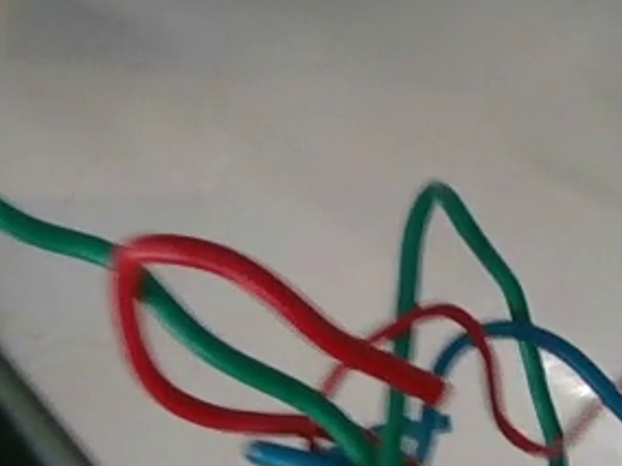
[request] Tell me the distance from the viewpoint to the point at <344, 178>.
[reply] Roughly 234 mm from the viewpoint.
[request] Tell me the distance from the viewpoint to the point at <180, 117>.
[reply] Roughly 295 mm from the viewpoint.
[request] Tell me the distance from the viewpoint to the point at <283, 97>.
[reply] Roughly 252 mm from the viewpoint.
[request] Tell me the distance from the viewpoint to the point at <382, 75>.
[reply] Roughly 220 mm from the viewpoint.
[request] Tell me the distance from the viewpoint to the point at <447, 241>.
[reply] Roughly 207 mm from the viewpoint.
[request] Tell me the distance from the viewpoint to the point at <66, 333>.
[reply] Roughly 376 mm from the viewpoint.
